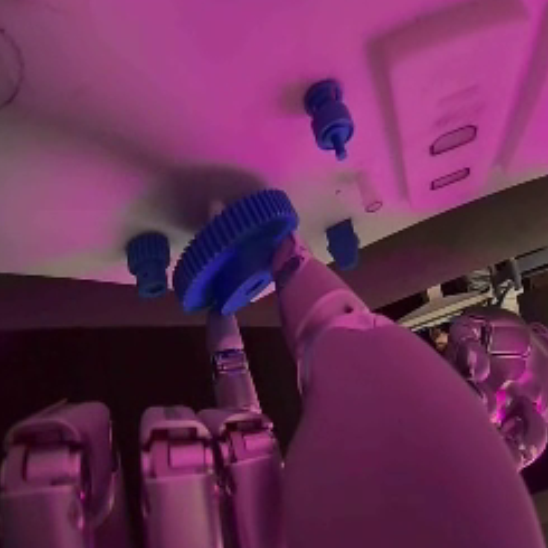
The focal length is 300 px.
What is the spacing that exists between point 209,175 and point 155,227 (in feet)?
0.118

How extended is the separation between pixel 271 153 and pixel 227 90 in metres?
0.037

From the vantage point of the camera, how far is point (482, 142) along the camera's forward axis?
0.137m

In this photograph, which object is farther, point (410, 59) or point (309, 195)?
point (309, 195)

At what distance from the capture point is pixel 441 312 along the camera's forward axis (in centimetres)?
145.1

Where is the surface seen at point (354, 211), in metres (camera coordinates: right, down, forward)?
(0.051, -0.034, 0.194)

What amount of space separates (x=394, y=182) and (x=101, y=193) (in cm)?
14.9

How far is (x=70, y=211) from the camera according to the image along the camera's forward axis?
110 mm

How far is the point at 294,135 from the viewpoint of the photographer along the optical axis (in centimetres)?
12.1

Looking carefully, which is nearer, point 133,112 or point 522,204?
point 133,112

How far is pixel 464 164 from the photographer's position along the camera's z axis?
0.509 feet

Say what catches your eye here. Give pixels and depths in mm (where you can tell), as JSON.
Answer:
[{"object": "gear", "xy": [238, 249]}, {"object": "short blue peg", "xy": [148, 253], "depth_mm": 140}]

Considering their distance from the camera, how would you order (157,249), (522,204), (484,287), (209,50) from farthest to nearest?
(484,287) > (522,204) > (157,249) > (209,50)

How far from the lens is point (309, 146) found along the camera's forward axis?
0.129 metres

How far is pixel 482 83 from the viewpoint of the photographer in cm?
10.2

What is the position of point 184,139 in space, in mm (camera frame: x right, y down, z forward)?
(-31, -39, 105)

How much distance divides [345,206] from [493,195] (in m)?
0.144

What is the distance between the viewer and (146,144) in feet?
0.330
